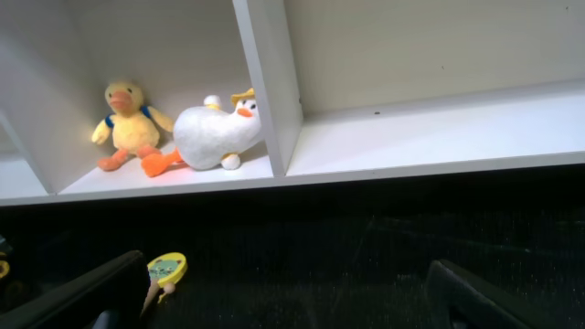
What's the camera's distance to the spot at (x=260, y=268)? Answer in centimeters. 33.1 centimeters
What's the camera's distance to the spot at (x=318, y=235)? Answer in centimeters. 36.0 centimeters
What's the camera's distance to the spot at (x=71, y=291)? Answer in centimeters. 6.7 centimeters
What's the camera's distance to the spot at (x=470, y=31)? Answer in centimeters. 41.4 centimeters
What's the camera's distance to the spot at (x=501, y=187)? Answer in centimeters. 37.3 centimeters
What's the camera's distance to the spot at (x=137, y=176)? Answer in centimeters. 38.8 centimeters
